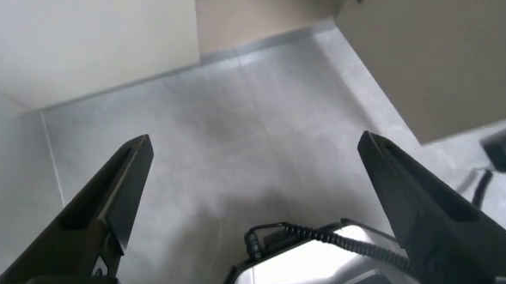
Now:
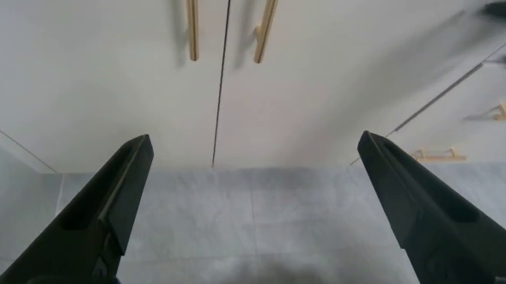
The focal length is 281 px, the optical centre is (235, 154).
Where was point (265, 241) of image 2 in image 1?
[270, 126]
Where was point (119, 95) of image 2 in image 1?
out of view
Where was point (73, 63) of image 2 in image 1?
out of view
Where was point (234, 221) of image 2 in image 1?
[233, 116]
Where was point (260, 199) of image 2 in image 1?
[253, 87]
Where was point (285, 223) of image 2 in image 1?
[285, 104]
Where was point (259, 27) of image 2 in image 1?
out of view
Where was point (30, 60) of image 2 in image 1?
out of view
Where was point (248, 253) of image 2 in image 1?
[256, 142]
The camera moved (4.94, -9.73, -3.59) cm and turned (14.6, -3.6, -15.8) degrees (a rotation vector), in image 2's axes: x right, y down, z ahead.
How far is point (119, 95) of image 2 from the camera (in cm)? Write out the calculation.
In image 1: out of view, so can't triangulate
Depth ≈ 42.3 cm
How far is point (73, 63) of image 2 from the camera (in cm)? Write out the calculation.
In image 1: out of view, so can't triangulate
Depth ≈ 35.4 cm
